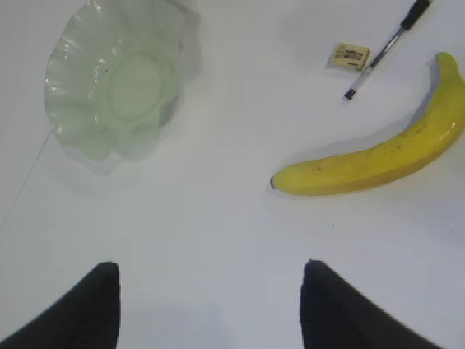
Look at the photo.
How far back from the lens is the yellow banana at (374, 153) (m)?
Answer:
0.360 metres.
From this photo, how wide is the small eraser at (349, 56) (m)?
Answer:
0.034 metres.
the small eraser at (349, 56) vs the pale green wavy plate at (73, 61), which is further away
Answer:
The pale green wavy plate.
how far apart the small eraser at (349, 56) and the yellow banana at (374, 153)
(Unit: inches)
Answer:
4.4 inches.
